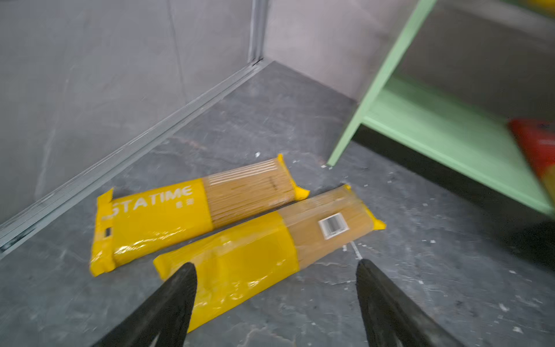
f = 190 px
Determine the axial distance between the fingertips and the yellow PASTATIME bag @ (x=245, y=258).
9.7 centimeters forward.
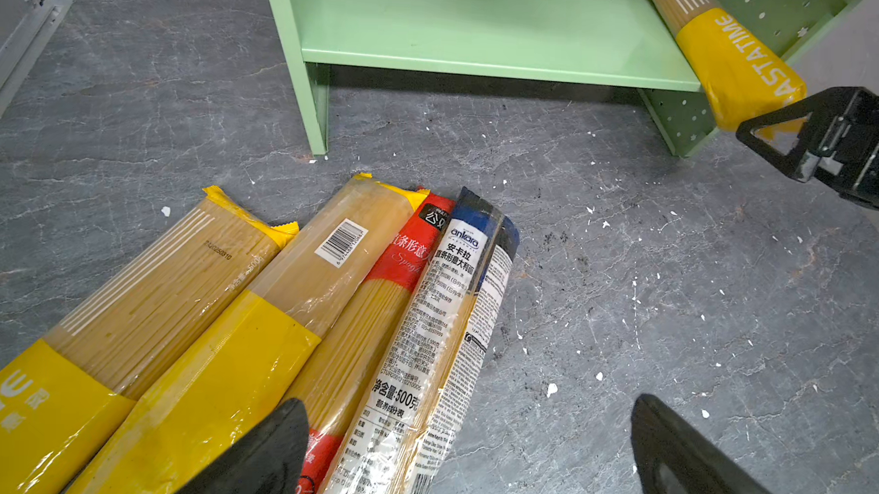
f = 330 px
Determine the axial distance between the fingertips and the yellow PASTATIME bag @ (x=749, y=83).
28.4 centimeters forward.
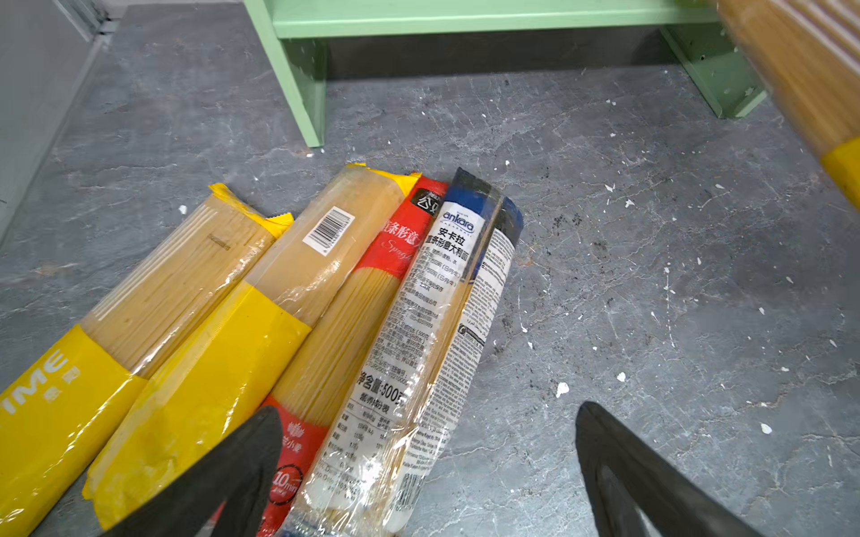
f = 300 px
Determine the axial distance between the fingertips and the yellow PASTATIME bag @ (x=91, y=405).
8.0 centimeters forward.
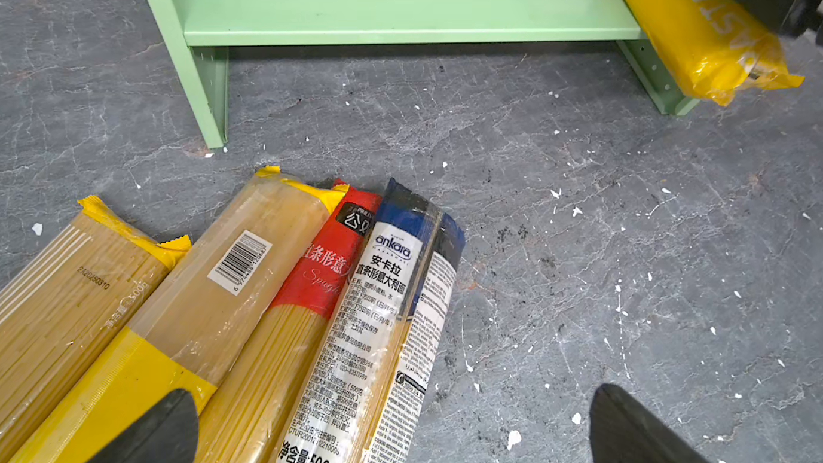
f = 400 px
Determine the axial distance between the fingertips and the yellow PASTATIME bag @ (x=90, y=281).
15.3 centimeters forward.
